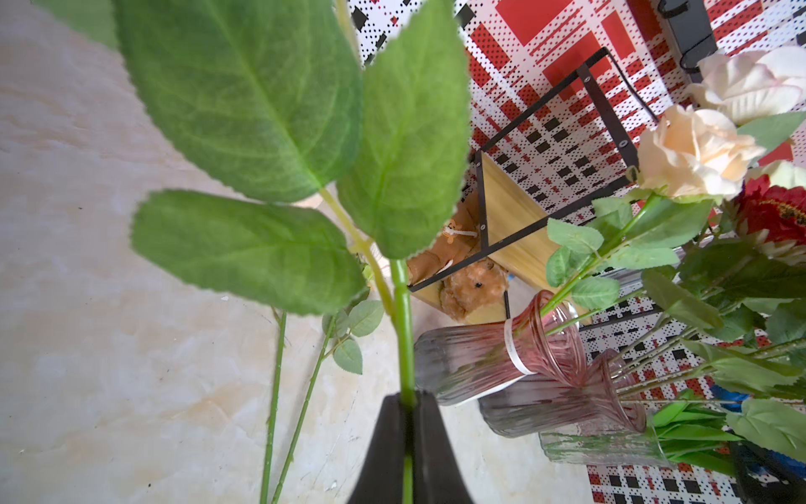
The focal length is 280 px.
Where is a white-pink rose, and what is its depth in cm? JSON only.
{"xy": [695, 156], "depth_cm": 17.9}
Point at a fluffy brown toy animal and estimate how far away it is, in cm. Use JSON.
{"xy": [474, 287], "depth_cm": 47.5}
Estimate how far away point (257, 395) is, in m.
0.293
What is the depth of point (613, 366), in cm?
39.5
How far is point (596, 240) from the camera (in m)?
0.241
